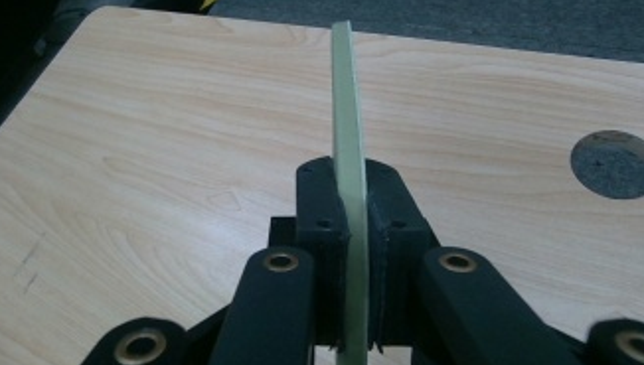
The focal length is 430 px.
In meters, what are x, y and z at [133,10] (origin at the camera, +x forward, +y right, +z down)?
(0.477, -0.217, -0.198)

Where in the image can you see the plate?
(346, 127)

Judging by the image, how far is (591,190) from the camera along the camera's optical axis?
10.90 inches

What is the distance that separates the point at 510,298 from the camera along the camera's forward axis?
0.065 metres

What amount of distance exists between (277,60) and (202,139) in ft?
0.327

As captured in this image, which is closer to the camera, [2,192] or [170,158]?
[170,158]

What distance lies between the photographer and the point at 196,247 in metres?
0.321

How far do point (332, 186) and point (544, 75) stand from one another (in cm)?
28.4

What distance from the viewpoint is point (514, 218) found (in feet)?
0.909

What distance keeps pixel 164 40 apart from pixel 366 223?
423 mm

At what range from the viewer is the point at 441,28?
113.4cm

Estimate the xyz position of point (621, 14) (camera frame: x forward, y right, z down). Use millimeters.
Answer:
(1025, 711, -400)

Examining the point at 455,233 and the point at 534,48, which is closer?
the point at 455,233

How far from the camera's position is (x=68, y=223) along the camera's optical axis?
0.360 meters

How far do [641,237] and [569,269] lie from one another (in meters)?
0.044

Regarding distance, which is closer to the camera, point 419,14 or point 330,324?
point 330,324

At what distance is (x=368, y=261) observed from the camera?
3.39 inches

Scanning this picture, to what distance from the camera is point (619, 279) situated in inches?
9.80
